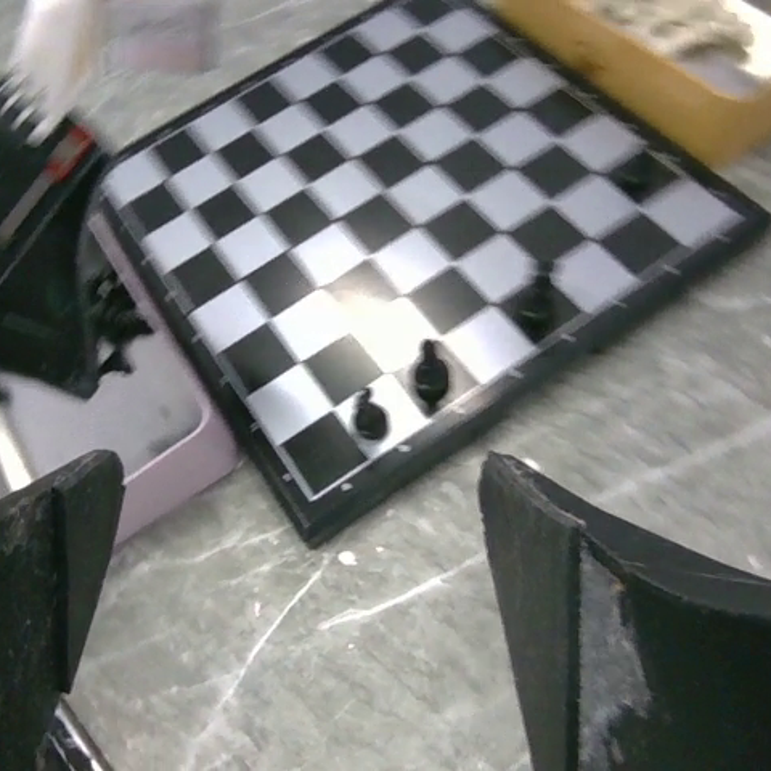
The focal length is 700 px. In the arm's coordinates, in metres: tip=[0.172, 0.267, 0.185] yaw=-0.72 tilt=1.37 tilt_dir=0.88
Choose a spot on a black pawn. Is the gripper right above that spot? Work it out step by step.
Black pawn: pixel (429, 370)
Spot straight below the gripper: (375, 617)
Error right in the picture ≈ 0.032 m
Error up in the picture ≈ 0.106 m
Picture right, in the arm's axes = (cos(yaw), sin(yaw)) = (cos(-0.72), sin(-0.72)) = (0.752, -0.659)
Picture up, in the arm's axes = (-sin(yaw), cos(yaw)) = (0.659, 0.752)
Move = error right · picture right + error up · picture up = 0.032 · (0.752, -0.659) + 0.106 · (0.659, 0.752) = (0.094, 0.059) m
Target = tip + move = (0.172, 0.267) + (0.094, 0.059) = (0.266, 0.326) m
Length of the move = √(0.094² + 0.059²) = 0.111 m
Lined up (within 0.02 m)? 0.111 ≥ 0.02, so no
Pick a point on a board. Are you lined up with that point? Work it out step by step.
Board: pixel (344, 209)
Spot straight below the gripper: (375, 617)
Error right in the picture ≈ -0.008 m
Error up in the picture ≈ 0.214 m
Picture right, in the arm's axes = (cos(yaw), sin(yaw)) = (cos(-0.72), sin(-0.72)) = (0.752, -0.659)
Picture up, in the arm's axes = (-sin(yaw), cos(yaw)) = (0.659, 0.752)
Move = error right · picture right + error up · picture up = -0.008 · (0.752, -0.659) + 0.214 · (0.659, 0.752) = (0.135, 0.166) m
Target = tip + move = (0.172, 0.267) + (0.135, 0.166) = (0.307, 0.433) m
Length of the move = √(0.135² + 0.166²) = 0.214 m
Lined up (within 0.02 m)? 0.214 ≥ 0.02, so no
